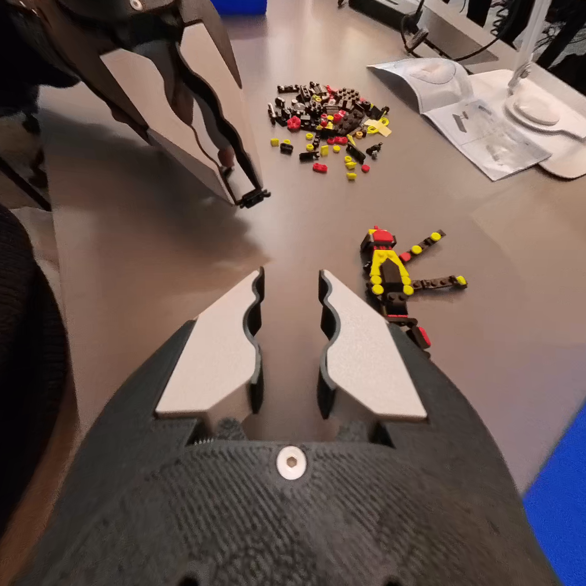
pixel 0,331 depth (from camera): 143 millimeters
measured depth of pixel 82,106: 269 millimeters
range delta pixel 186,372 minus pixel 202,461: 23 millimeters
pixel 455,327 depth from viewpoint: 201 millimeters
